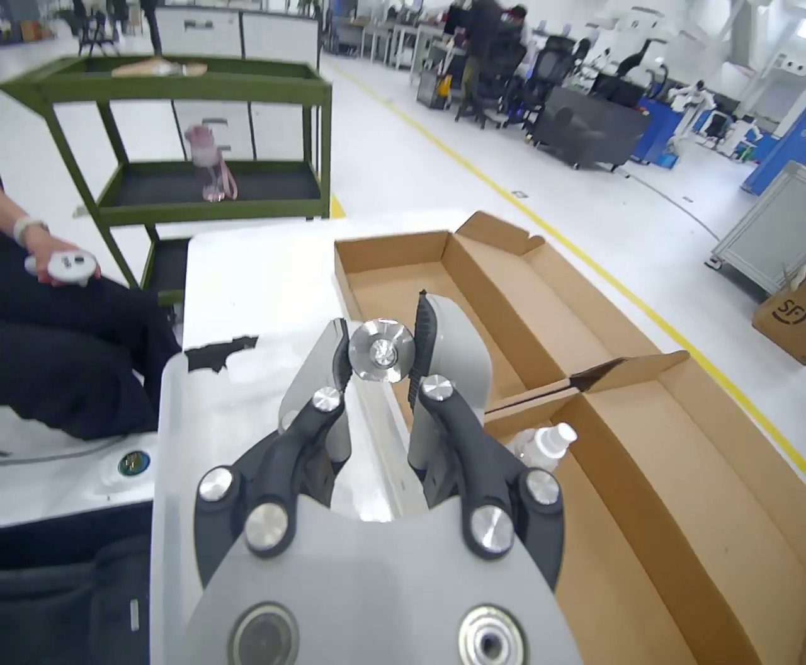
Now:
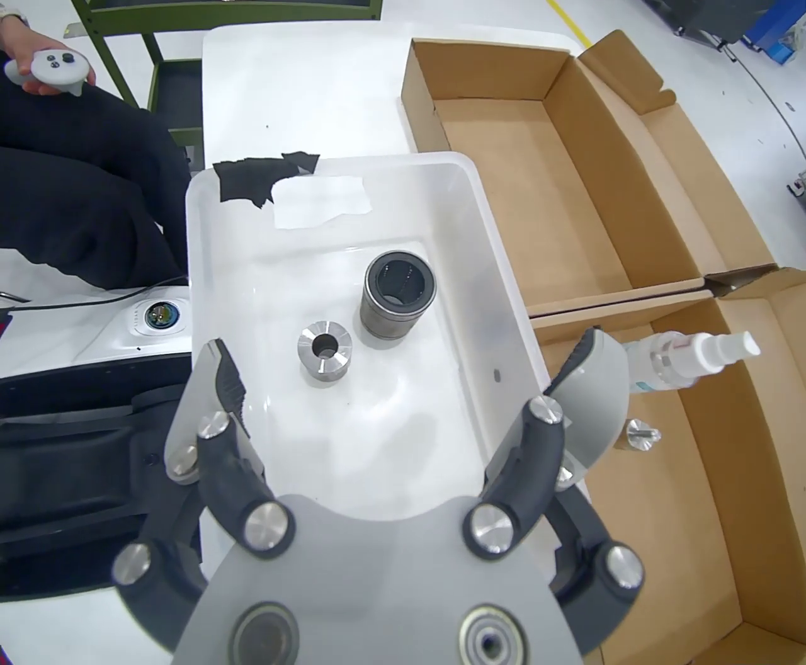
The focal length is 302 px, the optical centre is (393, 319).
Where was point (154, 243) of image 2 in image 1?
[135, 396]
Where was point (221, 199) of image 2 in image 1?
[189, 370]
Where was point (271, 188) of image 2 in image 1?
[226, 359]
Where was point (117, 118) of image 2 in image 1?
[115, 301]
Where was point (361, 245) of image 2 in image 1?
hidden
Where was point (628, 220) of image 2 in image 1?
[510, 339]
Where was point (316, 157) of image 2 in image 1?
[256, 338]
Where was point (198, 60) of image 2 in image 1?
[186, 240]
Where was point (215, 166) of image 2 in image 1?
[186, 352]
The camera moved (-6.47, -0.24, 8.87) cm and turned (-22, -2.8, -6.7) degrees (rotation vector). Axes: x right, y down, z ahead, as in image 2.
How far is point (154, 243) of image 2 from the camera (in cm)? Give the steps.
In image 1: (135, 396)
Lens distortion: too large to triangulate
Depth: about 46.8 cm
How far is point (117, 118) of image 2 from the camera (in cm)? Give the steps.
In image 1: (115, 301)
Lens distortion: too large to triangulate
Depth: about 42.9 cm
